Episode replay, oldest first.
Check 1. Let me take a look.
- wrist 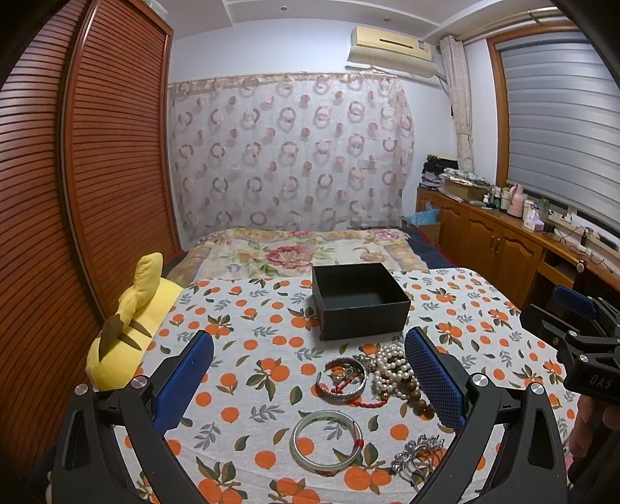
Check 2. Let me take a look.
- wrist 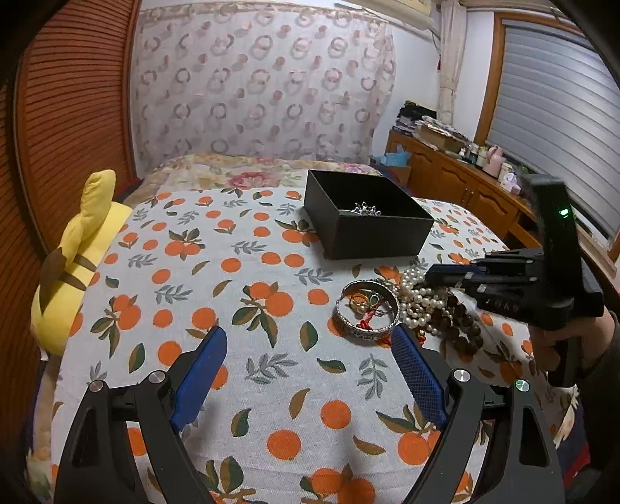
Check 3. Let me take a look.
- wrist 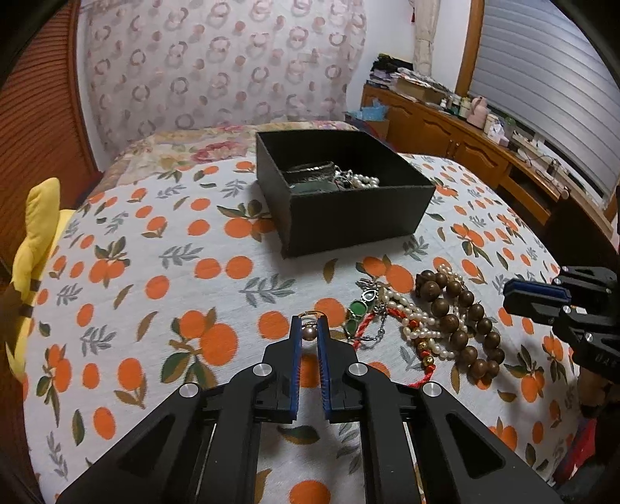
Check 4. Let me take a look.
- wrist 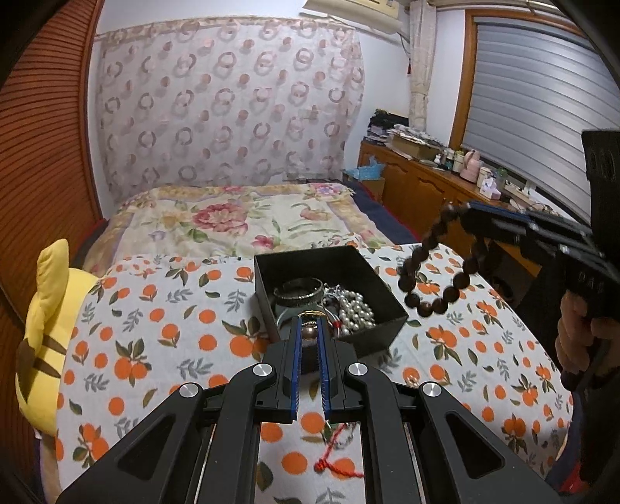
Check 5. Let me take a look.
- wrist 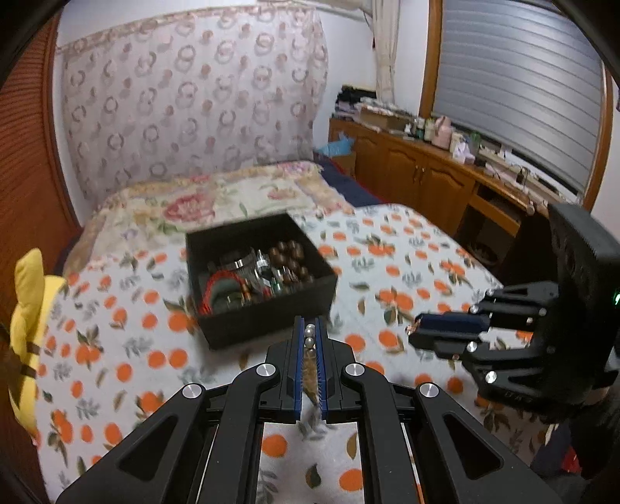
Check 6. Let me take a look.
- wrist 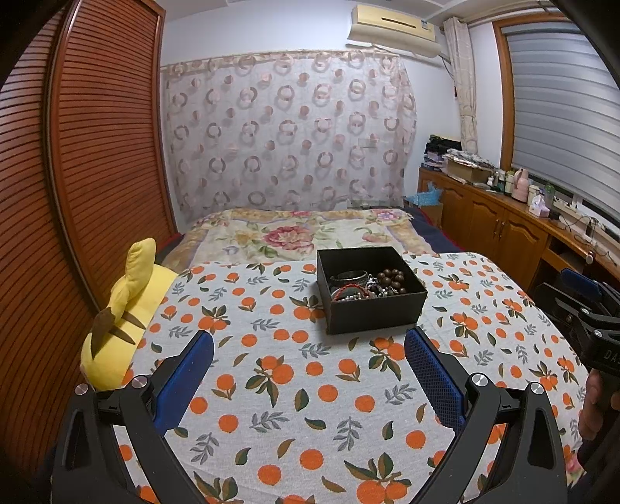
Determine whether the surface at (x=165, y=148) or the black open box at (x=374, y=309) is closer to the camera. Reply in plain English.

Between the surface at (x=165, y=148) and the black open box at (x=374, y=309), the one that comes first in depth is the black open box at (x=374, y=309).

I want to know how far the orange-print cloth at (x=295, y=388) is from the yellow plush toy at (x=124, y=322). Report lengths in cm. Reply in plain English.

The segment joining the orange-print cloth at (x=295, y=388) and the yellow plush toy at (x=124, y=322) has a length of 44 cm.

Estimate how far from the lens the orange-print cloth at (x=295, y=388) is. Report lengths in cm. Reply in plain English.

The depth at the orange-print cloth at (x=295, y=388) is 23 cm.

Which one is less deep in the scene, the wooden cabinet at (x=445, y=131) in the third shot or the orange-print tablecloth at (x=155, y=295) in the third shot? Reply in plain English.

Of the wooden cabinet at (x=445, y=131) in the third shot and the orange-print tablecloth at (x=155, y=295) in the third shot, the one in front from the camera's view is the orange-print tablecloth.

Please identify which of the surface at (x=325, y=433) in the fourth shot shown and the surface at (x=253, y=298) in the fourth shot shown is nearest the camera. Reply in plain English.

When the surface at (x=325, y=433) in the fourth shot shown and the surface at (x=253, y=298) in the fourth shot shown are compared by distance to the camera, the closer is the surface at (x=325, y=433) in the fourth shot shown.

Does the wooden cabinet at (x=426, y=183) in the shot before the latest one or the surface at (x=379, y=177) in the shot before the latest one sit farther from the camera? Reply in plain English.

Of the wooden cabinet at (x=426, y=183) in the shot before the latest one and the surface at (x=379, y=177) in the shot before the latest one, the one farther from the camera is the surface at (x=379, y=177) in the shot before the latest one.

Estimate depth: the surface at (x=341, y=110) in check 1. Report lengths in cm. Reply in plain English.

From where the picture was taken, the surface at (x=341, y=110) in check 1 is about 183 cm away.

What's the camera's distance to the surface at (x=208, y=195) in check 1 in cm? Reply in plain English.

The surface at (x=208, y=195) in check 1 is at a depth of 204 cm.

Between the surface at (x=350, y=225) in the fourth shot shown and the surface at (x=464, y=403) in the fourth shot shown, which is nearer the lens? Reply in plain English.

Of the surface at (x=464, y=403) in the fourth shot shown and the surface at (x=350, y=225) in the fourth shot shown, nearest the camera position is the surface at (x=464, y=403) in the fourth shot shown.

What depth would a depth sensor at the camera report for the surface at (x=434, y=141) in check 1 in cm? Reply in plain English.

Looking through the camera, the surface at (x=434, y=141) in check 1 is about 198 cm away.

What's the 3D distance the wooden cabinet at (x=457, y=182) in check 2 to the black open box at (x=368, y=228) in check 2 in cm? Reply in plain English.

Going straight from the wooden cabinet at (x=457, y=182) in check 2 to the black open box at (x=368, y=228) in check 2 covers 160 cm.

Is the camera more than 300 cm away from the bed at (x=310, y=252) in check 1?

no

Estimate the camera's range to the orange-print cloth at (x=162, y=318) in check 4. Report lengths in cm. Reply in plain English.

The orange-print cloth at (x=162, y=318) in check 4 is at a depth of 24 cm.

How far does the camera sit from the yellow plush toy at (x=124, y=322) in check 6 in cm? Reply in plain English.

The distance from the camera to the yellow plush toy at (x=124, y=322) in check 6 is 41 cm.

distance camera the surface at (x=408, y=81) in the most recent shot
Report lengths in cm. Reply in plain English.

The surface at (x=408, y=81) in the most recent shot sits 162 cm from the camera.

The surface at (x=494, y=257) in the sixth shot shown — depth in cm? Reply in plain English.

From the lens, the surface at (x=494, y=257) in the sixth shot shown is about 126 cm away.

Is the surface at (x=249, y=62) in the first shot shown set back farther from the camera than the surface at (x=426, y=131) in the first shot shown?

no

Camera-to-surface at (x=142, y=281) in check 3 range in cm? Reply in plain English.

The surface at (x=142, y=281) in check 3 appears at a camera distance of 15 cm.

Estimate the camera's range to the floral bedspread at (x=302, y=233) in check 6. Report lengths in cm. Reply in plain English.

The range from the camera to the floral bedspread at (x=302, y=233) in check 6 is 126 cm.

